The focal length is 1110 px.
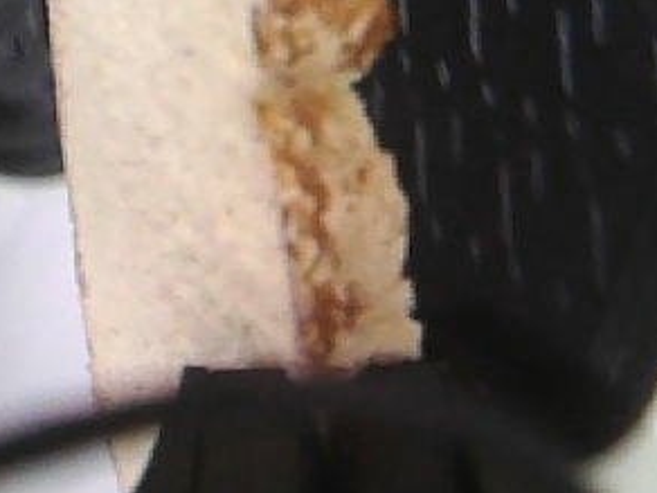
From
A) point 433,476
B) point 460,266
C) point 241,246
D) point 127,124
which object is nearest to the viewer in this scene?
point 433,476

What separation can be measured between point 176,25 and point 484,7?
0.452 ft

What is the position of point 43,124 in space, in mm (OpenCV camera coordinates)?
(-74, -32, 286)

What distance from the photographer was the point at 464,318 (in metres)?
0.241

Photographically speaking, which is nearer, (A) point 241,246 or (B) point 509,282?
(A) point 241,246

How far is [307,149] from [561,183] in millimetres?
126

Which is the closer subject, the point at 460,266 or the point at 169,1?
the point at 169,1

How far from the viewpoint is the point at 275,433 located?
103 millimetres

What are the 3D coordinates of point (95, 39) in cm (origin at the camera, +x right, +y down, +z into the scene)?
(-3.1, -2.8, 14.5)

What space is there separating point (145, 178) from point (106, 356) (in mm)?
30

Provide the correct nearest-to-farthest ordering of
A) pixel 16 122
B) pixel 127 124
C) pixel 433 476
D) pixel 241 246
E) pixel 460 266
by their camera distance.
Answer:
pixel 433 476, pixel 241 246, pixel 127 124, pixel 460 266, pixel 16 122

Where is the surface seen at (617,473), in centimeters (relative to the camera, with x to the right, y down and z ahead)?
(5.3, 4.1, 21.0)

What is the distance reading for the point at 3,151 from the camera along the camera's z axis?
11.05 inches

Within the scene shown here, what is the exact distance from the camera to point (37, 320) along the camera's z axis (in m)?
0.466

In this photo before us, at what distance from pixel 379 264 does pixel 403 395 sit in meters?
0.015

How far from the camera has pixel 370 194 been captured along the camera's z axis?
0.119m

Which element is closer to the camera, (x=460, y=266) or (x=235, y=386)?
(x=235, y=386)

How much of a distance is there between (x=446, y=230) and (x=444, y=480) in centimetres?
15.3

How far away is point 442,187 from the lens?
0.252 meters

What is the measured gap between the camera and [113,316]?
0.151 meters

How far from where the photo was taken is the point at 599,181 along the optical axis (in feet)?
0.734

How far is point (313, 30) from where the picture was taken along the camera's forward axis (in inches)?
4.54
